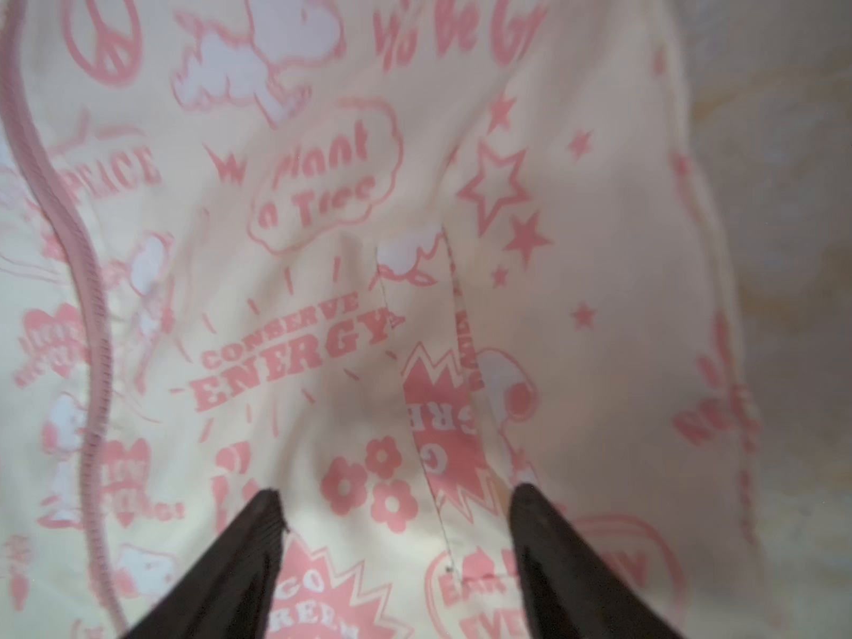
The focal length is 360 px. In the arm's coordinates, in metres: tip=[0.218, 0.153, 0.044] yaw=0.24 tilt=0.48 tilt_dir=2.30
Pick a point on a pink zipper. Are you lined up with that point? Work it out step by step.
Pink zipper: at (14, 109)
Where the gripper would land: (413, 468)
Offset right in the picture: about -0.154 m
Offset up in the picture: about 0.120 m
Picture right, in the arm's axes = (cos(yaw), sin(yaw)) = (cos(0.24), sin(0.24)) = (0.971, 0.238)
Picture up, in the arm's axes = (-sin(yaw), cos(yaw)) = (-0.238, 0.971)
Move = offset right * picture right + offset up * picture up = -0.154 * (0.971, 0.238) + 0.120 * (-0.238, 0.971) = (-0.178, 0.080) m
New position = tip + move = (0.218, 0.153) + (-0.178, 0.080) = (0.040, 0.233) m
Distance to move = sqrt((-0.178)^2 + 0.080^2) = 0.195 m
Lined up (within 0.02 m)? 0.195 >= 0.02, so no
